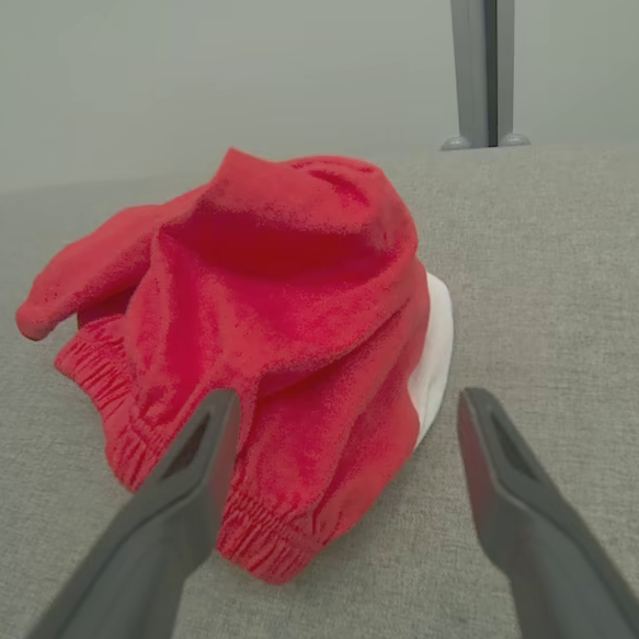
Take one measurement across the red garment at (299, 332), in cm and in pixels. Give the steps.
Physical span ≈ 10.6 cm
Edge pixels: (107, 460), (414, 256)
Apparent span = √((414 − 107)² + (460 − 256)²) = 369 px
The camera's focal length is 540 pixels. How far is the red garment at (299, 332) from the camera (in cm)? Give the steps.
Distance = focal length × physical span / apparent span = 540 × 10.6 / 369 = 15.5 cm
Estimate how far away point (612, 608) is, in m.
0.064
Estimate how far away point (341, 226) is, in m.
0.147
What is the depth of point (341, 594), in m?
0.164
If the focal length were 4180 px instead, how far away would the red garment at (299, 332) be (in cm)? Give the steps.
Distance = focal length × physical span / apparent span = 4180 × 10.6 / 369 = 120.1 cm
